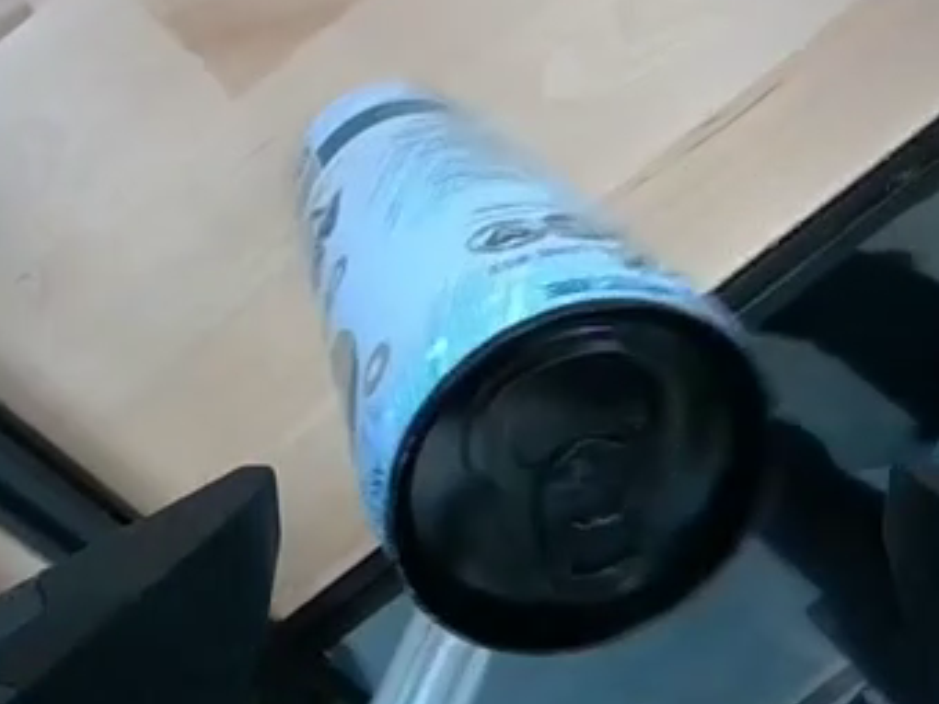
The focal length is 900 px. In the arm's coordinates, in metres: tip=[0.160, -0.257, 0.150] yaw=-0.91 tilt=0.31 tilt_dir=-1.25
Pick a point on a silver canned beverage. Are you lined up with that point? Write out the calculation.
Silver canned beverage: at (550, 385)
Going straight down, the gripper lands at: (547, 460)
Offset right in the picture ≈ 0.000 m
Offset up in the picture ≈ 0.011 m
Picture right, in the arm's axes = (cos(yaw), sin(yaw)) = (cos(-0.91), sin(-0.91)) = (0.614, -0.790)
Picture up, in the arm's axes = (-sin(yaw), cos(yaw)) = (0.790, 0.614)
Move = offset right × picture right + offset up × picture up = 0.000 × (0.614, -0.790) + 0.011 × (0.790, 0.614) = (0.009, 0.007) m
Target = tip + move = (0.160, -0.257) + (0.009, 0.007) = (0.169, -0.250) m
Length of the move = √(0.009² + 0.007²) = 0.011 m
Lined up (within 0.02 m)? 0.011 < 0.02, so yes
